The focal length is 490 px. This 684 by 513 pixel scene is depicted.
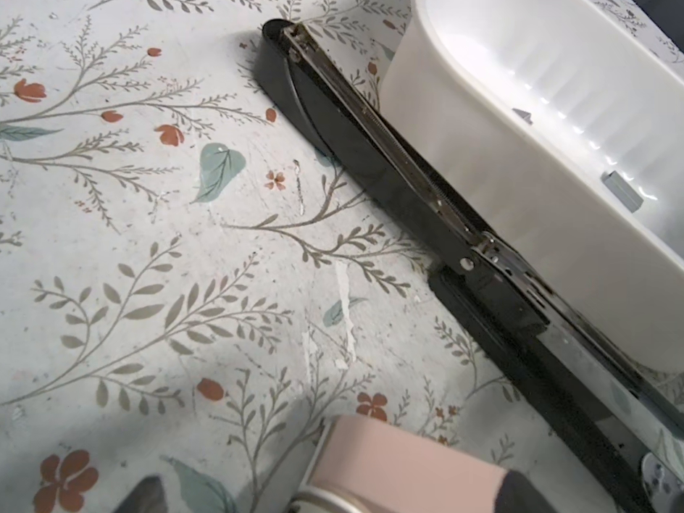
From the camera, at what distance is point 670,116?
0.313m

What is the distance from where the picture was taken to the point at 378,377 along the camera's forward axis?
202 mm

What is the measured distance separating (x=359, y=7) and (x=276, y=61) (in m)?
0.117

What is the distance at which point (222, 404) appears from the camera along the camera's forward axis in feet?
0.563

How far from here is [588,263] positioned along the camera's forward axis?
9.19 inches

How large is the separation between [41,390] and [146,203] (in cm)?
7.3

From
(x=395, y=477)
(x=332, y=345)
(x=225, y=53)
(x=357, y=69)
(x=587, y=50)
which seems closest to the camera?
(x=395, y=477)

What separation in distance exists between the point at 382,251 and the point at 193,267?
0.289 ft

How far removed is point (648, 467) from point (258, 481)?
0.547ft

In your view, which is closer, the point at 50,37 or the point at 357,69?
the point at 50,37

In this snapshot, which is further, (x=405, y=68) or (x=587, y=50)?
(x=587, y=50)

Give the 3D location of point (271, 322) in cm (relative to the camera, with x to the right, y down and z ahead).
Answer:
(-2.8, 2.4, 19.2)

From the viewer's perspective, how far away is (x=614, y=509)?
222 millimetres

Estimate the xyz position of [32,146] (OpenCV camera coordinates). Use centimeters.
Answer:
(-11.9, -4.0, 18.2)

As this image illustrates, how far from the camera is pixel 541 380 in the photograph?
225 millimetres

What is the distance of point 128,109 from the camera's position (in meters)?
0.207

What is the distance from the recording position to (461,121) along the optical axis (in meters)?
0.223

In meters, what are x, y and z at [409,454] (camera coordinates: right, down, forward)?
(0.020, 0.056, 0.153)

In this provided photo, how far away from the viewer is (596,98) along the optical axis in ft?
1.079

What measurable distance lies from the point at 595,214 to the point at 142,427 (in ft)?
0.638

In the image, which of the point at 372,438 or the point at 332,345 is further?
the point at 332,345

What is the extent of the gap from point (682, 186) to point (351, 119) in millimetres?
249

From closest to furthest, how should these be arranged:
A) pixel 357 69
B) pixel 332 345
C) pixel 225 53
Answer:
pixel 332 345, pixel 225 53, pixel 357 69
